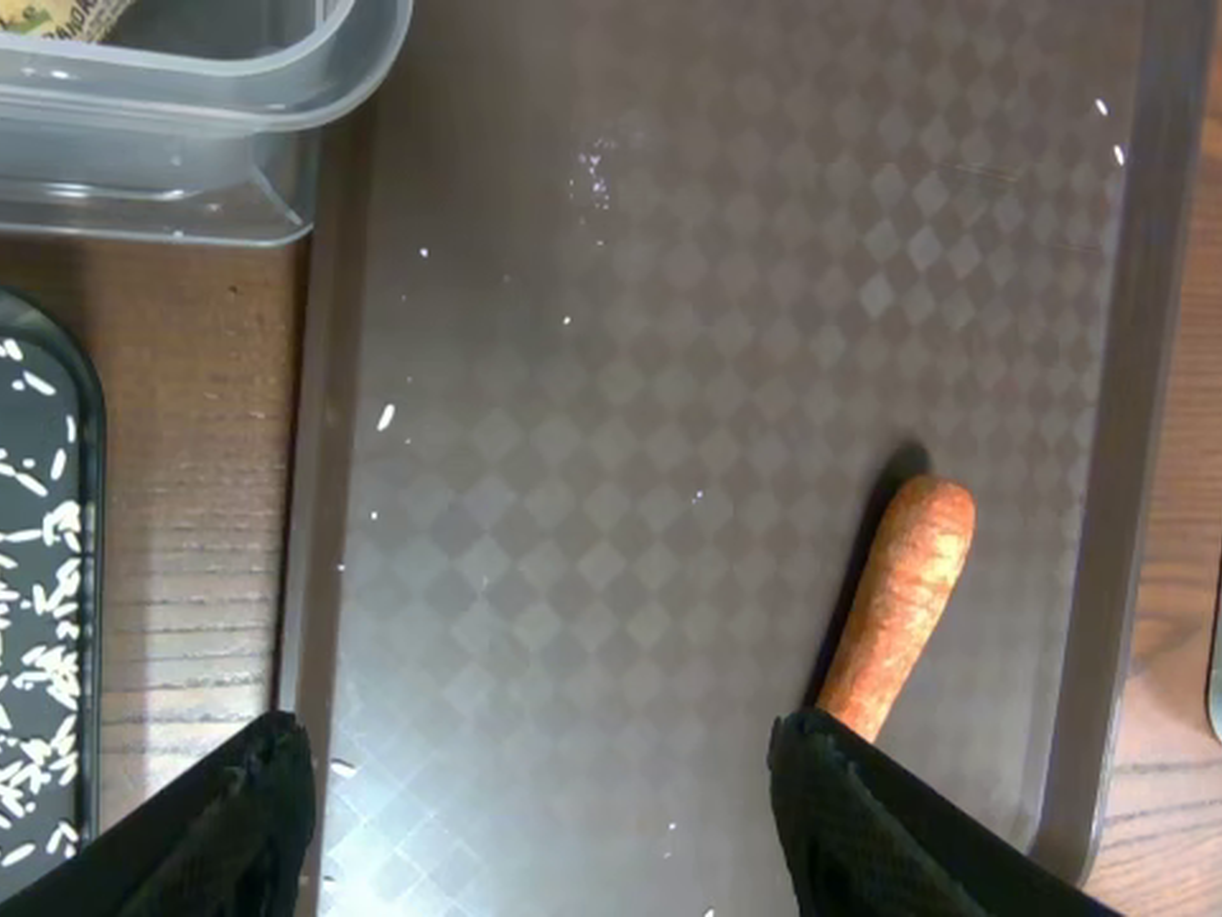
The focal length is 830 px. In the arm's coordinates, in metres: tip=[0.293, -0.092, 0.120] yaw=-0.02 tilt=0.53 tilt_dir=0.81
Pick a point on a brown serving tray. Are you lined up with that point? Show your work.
Brown serving tray: pixel (747, 253)
Going straight down, the gripper lands at: (348, 554)
Error right in the image ≈ 0.117 m
Error up in the image ≈ 0.085 m
Image right, in the arm's axes = (cos(yaw), sin(yaw)) = (cos(-0.02), sin(-0.02)) = (1.000, -0.020)
Image up, in the arm's axes = (-sin(yaw), cos(yaw)) = (0.020, 1.000)
Move = error right · image right + error up · image up = 0.117 · (1.000, -0.020) + 0.085 · (0.020, 1.000) = (0.119, 0.083) m
Goal = tip + move = (0.293, -0.092) + (0.119, 0.083) = (0.412, -0.009) m
Distance to move = √(0.119² + 0.083²) = 0.145 m
Lined up (within 0.02 m)? 0.145 ≥ 0.02, so no
